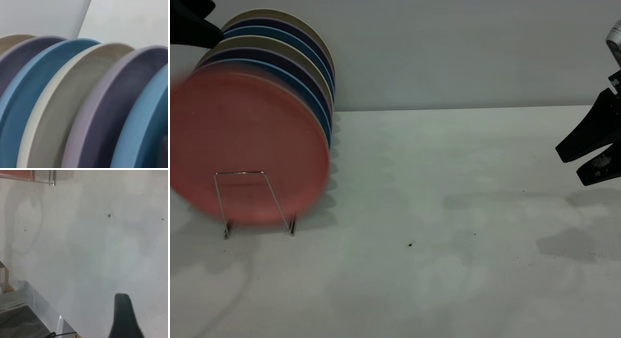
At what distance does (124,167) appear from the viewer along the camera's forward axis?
0.629 ft

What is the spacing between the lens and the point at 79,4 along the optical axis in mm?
498

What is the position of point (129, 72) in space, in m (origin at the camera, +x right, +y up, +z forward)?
(0.034, 0.009, 0.253)

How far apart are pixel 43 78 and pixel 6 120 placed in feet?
0.150

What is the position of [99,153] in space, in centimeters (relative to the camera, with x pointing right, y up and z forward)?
(1.1, -4.6, 23.2)

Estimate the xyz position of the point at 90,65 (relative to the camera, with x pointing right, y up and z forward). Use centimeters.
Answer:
(0.5, 1.4, 27.5)

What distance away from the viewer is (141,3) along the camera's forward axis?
1.530 ft

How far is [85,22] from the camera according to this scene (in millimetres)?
501

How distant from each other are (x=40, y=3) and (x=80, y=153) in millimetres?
277

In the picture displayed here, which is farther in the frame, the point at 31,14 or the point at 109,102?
the point at 31,14

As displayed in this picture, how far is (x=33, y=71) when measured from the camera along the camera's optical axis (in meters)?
0.271

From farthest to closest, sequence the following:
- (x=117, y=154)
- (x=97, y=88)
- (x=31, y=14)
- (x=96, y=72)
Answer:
(x=31, y=14), (x=96, y=72), (x=97, y=88), (x=117, y=154)

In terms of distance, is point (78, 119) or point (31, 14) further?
point (31, 14)

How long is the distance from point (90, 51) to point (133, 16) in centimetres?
21.9

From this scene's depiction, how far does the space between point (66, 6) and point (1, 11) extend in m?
0.106

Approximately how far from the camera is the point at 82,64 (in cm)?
26.6

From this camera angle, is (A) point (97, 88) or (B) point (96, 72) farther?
(B) point (96, 72)

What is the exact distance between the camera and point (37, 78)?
10.87 inches

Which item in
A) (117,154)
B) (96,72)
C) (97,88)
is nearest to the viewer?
(117,154)

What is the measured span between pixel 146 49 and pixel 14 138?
0.120m

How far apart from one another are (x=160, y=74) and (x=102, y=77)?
40mm

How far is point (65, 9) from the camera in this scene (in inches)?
18.88

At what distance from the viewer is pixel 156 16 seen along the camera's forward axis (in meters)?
0.449
